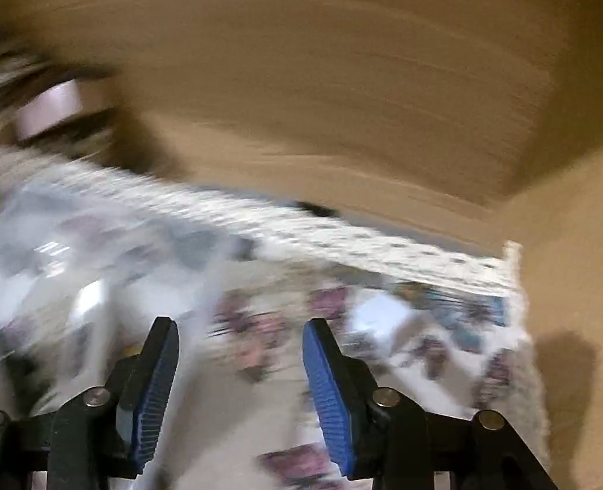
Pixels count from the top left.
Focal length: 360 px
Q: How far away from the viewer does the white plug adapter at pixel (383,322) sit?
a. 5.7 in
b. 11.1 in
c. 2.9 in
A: b
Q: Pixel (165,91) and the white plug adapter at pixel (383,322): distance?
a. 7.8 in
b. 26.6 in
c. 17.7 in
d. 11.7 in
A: d
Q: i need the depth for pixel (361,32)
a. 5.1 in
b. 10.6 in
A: b
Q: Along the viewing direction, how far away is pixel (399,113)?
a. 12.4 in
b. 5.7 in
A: a
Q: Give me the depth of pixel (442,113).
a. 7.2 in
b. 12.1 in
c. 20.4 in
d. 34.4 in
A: b
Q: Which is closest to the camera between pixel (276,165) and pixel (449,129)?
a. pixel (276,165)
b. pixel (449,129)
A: b
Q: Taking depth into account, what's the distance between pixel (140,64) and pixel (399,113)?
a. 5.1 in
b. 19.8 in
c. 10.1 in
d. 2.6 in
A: c
